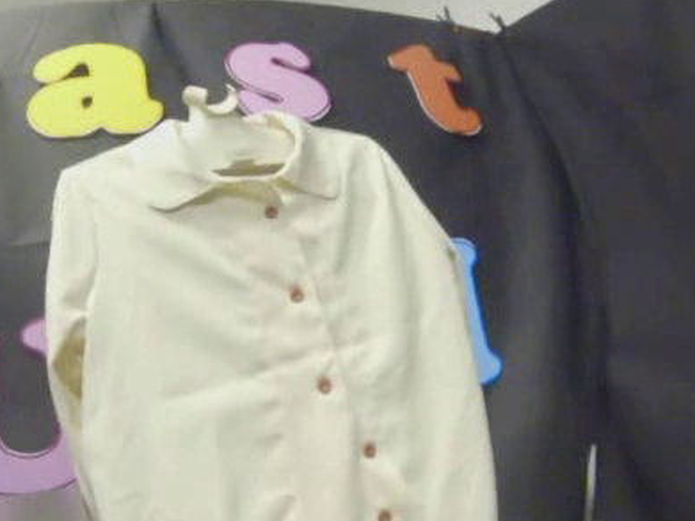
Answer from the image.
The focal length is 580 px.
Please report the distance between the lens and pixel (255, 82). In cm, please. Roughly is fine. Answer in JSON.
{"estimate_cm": 111}
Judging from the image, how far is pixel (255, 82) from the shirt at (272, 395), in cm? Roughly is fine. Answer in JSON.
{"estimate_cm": 80}
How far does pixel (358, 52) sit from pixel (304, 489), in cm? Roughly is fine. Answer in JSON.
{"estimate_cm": 109}
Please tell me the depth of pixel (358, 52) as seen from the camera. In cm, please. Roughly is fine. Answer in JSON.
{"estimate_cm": 127}
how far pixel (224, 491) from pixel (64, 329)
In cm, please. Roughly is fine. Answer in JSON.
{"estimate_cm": 23}
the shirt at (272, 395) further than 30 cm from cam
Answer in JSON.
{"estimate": true}
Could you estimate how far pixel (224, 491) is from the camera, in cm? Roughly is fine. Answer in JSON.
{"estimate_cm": 47}
